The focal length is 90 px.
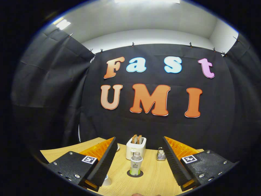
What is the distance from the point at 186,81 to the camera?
27.39 inches

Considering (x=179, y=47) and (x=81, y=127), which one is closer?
(x=179, y=47)

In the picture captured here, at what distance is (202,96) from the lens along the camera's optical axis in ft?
2.00

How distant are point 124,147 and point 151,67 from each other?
0.92 metres

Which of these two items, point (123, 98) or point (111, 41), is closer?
point (123, 98)

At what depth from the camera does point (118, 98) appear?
905mm

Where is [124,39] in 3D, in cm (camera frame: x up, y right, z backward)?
(137.5, -16.9, -145.6)

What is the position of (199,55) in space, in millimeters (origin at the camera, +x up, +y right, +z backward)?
(614, 800, -705)

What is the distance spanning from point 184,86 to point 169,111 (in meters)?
0.30

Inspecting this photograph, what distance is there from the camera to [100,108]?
98.7cm

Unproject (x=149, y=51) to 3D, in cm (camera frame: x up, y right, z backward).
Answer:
(65.4, 21.3, -94.2)

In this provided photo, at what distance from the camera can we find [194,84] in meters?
0.66

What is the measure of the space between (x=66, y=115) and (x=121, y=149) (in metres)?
0.81

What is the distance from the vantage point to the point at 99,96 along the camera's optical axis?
102.5 cm

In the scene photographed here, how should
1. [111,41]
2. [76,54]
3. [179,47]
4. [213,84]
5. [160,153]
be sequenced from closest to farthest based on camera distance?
1. [160,153]
2. [213,84]
3. [179,47]
4. [76,54]
5. [111,41]

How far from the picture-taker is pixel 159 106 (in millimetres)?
729

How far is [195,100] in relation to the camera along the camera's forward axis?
62.6cm

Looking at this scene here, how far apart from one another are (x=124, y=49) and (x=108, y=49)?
1.129 ft

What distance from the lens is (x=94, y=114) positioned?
3.301 ft

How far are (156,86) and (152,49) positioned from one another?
1.998 ft

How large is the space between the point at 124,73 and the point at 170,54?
1.937 feet

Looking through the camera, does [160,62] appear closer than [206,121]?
No

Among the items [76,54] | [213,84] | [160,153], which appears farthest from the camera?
[76,54]
